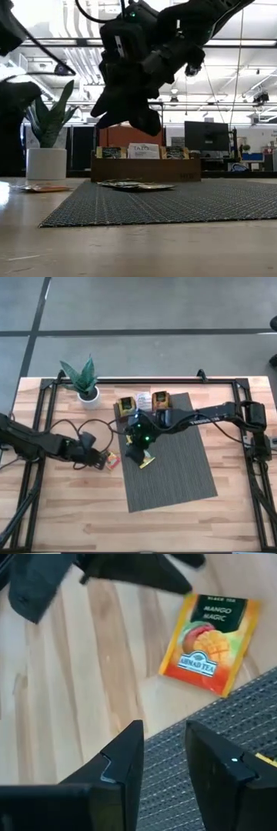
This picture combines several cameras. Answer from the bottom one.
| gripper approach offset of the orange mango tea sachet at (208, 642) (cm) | 10.6 |
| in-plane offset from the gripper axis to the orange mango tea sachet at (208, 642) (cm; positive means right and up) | (+4.0, +2.2) |
